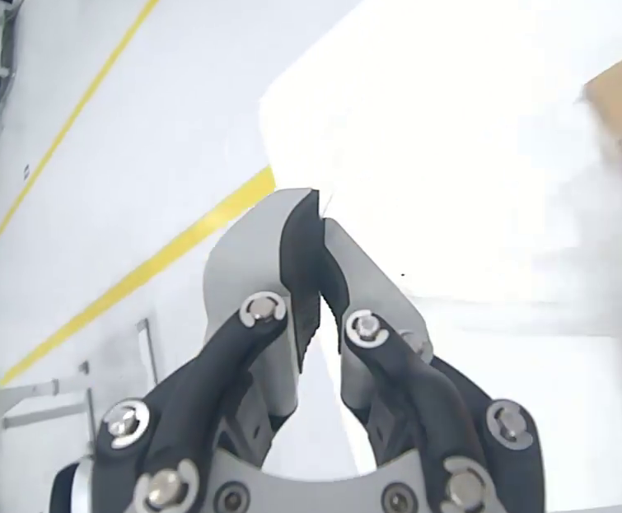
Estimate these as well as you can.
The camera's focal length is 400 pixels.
Work out how much farther the spot at pixel (268, 114) lies from the camera than the spot at pixel (424, 150) does. A rough figure will do.
Roughly 16 cm farther from the camera.
Estimate the distance from the camera to the spot at pixel (159, 230). A rough figure will do.
Maybe 187 cm.
I need to know: is the spot at pixel (491, 292) nearer the camera than the spot at pixel (366, 500) is? Return a boolean.
False
Find the distance between the spot at pixel (424, 150) and the spot at pixel (159, 230). A rough figure will do.
Somewhere around 167 cm.
Give the 3D distance separating the spot at pixel (59, 455) and the spot at pixel (268, 114). A rough figure will do.
272 cm
